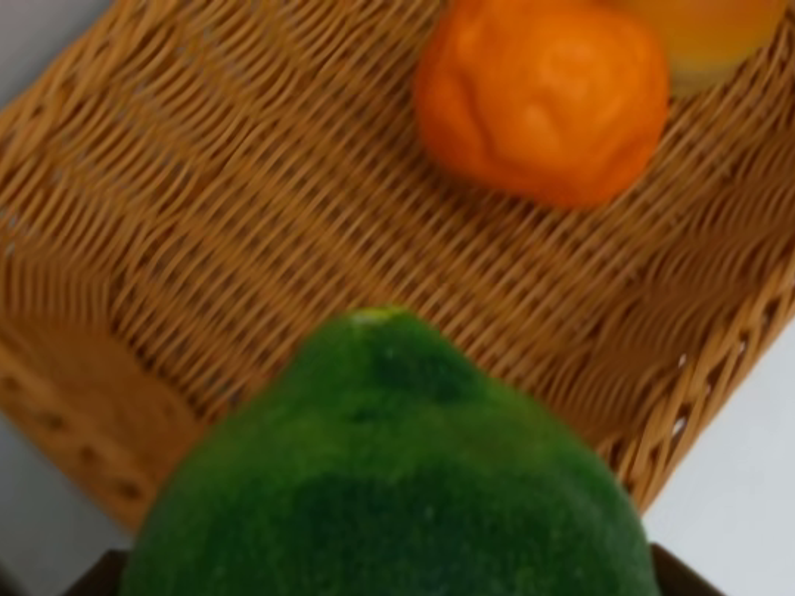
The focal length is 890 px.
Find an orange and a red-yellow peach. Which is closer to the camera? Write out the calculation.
Orange: at (546, 95), depth ~ 21.5 cm
Red-yellow peach: at (699, 22), depth ~ 24.7 cm
Comparison: 21.5 < 24.7
Closer: orange
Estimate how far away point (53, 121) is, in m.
0.239
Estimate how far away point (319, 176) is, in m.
0.292
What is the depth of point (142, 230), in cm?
28.1
